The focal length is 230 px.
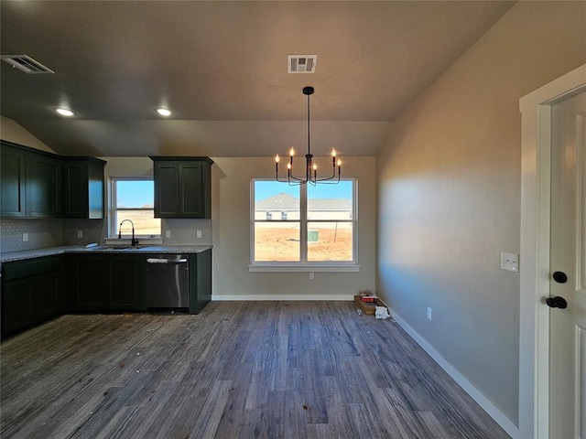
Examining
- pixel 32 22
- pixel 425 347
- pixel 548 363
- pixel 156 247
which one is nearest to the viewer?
pixel 548 363

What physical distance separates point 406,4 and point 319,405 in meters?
2.90

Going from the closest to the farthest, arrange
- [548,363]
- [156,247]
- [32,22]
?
[548,363] < [32,22] < [156,247]

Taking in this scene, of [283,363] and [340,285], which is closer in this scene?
[283,363]

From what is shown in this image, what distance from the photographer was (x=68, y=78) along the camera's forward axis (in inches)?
91.4

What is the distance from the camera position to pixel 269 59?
2.03 m

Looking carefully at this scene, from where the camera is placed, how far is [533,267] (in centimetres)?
139

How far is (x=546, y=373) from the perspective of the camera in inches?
54.1

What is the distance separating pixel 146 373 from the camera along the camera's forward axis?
7.13 feet

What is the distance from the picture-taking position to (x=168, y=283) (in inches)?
139

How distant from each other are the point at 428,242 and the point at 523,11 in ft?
6.09

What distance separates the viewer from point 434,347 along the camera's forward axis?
236 centimetres

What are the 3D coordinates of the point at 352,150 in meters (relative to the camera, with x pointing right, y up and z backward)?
(1.02, 1.19, -3.99)

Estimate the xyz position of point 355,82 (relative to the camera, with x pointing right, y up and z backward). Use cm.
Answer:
(65, 141, -239)

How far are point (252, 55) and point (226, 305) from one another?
11.6 feet

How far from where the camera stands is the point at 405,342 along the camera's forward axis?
8.84 feet

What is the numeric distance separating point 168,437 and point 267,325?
1.71 m

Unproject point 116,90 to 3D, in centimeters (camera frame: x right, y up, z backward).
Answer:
(-193, 142, -254)

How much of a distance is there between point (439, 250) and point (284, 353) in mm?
1934

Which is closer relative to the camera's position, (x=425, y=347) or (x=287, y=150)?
(x=425, y=347)

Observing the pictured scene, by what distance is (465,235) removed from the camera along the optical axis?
1.95 m

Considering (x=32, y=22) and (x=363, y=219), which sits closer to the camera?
(x=32, y=22)

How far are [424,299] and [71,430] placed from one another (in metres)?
3.17
